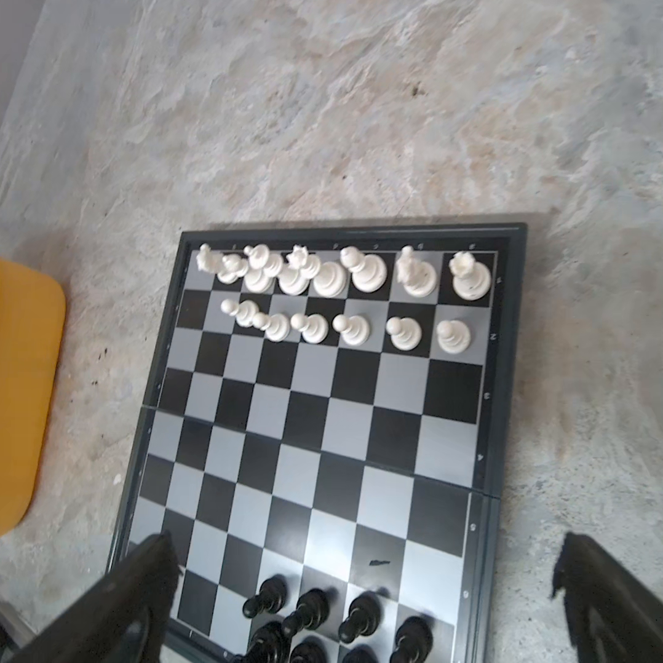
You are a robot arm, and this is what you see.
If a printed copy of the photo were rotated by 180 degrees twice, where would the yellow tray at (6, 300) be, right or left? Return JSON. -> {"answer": "left"}
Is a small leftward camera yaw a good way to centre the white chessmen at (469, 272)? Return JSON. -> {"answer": "no"}
